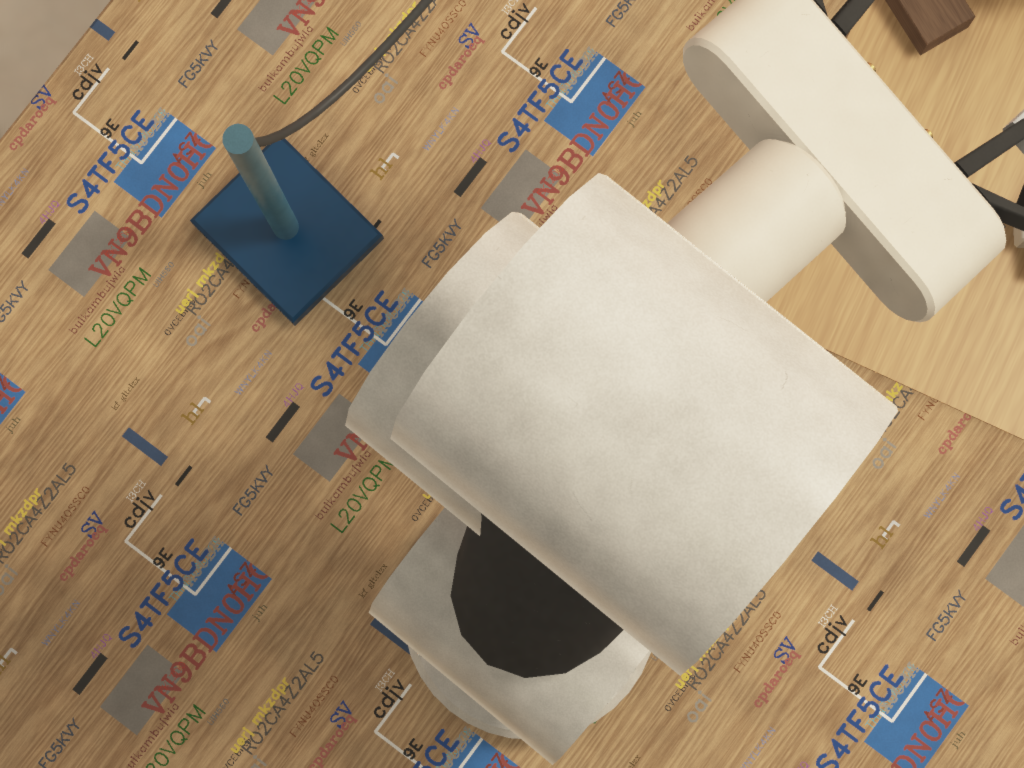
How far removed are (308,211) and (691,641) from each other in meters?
0.64

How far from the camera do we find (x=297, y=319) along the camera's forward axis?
121.7 cm

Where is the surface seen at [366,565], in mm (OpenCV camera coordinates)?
(-79, 98, 1210)

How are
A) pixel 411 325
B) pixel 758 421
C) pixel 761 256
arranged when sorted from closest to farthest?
pixel 758 421 < pixel 411 325 < pixel 761 256

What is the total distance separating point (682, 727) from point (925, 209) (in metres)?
0.43

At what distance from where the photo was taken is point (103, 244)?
1.23 meters

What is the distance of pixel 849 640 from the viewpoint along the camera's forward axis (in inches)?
47.37

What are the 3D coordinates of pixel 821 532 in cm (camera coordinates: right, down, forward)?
(16.7, 8.0, 121.1)

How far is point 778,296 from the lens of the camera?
4.021ft

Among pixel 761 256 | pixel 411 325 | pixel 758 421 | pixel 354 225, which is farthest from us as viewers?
pixel 354 225

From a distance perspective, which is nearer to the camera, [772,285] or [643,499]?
[643,499]

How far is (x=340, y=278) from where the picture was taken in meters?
1.22

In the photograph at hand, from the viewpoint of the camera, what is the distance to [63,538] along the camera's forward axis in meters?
1.21

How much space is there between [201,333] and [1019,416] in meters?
0.45

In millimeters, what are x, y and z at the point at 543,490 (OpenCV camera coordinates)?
(9, 30, 626)

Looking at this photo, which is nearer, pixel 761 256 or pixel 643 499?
pixel 643 499

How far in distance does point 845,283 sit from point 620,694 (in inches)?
10.15

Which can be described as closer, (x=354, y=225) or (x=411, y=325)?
(x=411, y=325)

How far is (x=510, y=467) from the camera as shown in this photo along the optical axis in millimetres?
628

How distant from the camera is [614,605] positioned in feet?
2.11

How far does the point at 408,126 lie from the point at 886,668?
1.294ft

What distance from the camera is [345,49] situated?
1.25m

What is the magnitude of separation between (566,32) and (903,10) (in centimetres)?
18.5
